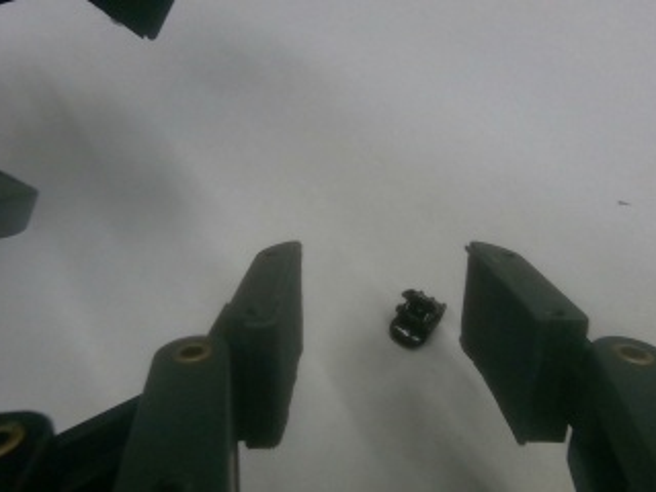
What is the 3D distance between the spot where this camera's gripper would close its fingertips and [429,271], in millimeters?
33

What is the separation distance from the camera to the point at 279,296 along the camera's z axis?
76mm

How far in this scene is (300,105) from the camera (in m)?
0.19

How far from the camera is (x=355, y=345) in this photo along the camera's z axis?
12.7 cm

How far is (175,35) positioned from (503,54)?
6.64 inches

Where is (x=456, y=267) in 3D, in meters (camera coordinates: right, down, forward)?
(0.040, 0.007, 0.139)

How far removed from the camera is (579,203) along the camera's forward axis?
149 millimetres

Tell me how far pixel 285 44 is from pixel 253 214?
11.2 cm

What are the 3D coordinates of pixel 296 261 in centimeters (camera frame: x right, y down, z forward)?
(-0.6, 0.3, 9.2)

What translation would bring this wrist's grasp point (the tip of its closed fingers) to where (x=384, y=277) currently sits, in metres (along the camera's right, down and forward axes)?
(0.005, 0.004, 0.027)

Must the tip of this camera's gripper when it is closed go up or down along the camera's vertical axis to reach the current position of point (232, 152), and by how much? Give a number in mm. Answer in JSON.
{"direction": "up", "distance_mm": 44}

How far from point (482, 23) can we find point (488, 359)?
19.8 centimetres

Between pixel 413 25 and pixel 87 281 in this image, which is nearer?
pixel 87 281

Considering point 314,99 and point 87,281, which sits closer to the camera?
point 87,281

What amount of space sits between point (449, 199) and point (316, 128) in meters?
0.07

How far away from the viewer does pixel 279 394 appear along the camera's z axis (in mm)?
71

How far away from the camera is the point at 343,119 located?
18.6 centimetres

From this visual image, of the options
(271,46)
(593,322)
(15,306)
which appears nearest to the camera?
(593,322)

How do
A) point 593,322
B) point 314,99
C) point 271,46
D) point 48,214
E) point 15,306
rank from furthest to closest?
point 271,46, point 314,99, point 48,214, point 15,306, point 593,322

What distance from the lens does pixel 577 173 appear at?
0.16m

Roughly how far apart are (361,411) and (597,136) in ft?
0.45

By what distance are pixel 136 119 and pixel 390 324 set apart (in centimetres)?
14.7

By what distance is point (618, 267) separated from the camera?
0.13m

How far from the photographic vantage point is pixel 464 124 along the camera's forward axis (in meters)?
0.18

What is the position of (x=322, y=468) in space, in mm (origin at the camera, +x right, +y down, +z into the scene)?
(-1, 55, 109)

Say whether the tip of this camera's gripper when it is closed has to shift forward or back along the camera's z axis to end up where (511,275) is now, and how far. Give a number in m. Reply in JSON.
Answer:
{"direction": "back", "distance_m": 0.032}

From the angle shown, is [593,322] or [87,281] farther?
[87,281]
